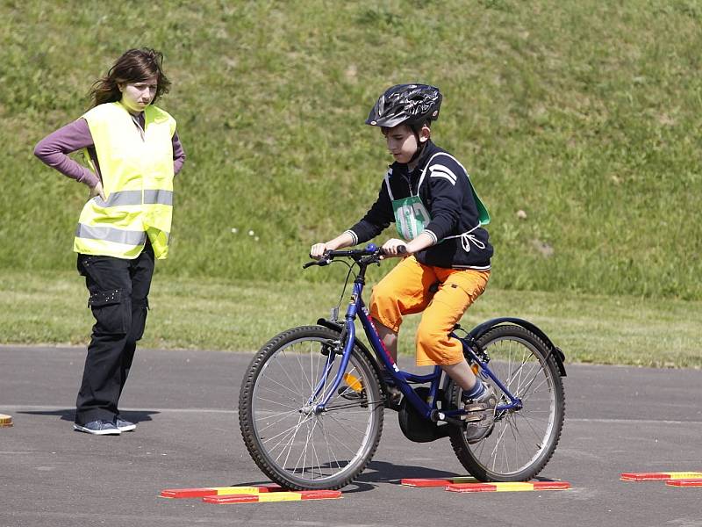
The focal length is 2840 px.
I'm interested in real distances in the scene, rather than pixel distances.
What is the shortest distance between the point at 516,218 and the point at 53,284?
12366 millimetres

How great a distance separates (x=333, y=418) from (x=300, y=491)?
0.46 m

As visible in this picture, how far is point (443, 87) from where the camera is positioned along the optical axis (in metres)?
57.7

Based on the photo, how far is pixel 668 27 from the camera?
64250 millimetres

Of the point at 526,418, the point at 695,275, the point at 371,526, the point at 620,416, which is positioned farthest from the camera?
the point at 695,275

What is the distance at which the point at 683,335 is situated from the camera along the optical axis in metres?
34.0

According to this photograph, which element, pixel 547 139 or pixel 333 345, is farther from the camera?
pixel 547 139

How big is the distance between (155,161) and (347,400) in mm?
4173

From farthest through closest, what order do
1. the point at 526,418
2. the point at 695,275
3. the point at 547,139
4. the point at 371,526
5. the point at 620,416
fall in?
the point at 547,139 > the point at 695,275 > the point at 620,416 > the point at 526,418 > the point at 371,526

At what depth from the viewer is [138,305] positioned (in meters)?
17.7

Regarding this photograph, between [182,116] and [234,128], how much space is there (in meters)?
1.02

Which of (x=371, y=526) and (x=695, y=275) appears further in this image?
(x=695, y=275)

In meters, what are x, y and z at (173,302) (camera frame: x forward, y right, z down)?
(36.94, -2.31, 0.51)

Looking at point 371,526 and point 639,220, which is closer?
point 371,526

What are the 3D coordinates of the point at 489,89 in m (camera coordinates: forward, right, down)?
(58.25, 2.83, -3.57)

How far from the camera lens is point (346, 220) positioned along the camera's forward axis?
49469mm

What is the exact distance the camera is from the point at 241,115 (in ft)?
180

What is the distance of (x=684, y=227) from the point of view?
50344mm

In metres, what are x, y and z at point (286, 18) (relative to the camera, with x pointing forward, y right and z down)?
(61.50, -1.40, -5.31)

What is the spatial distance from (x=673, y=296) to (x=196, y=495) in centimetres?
3219

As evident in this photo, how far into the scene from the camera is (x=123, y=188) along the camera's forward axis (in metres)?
17.4

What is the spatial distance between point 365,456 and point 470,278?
3.53 ft

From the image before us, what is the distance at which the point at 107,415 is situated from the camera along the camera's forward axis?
17391 millimetres
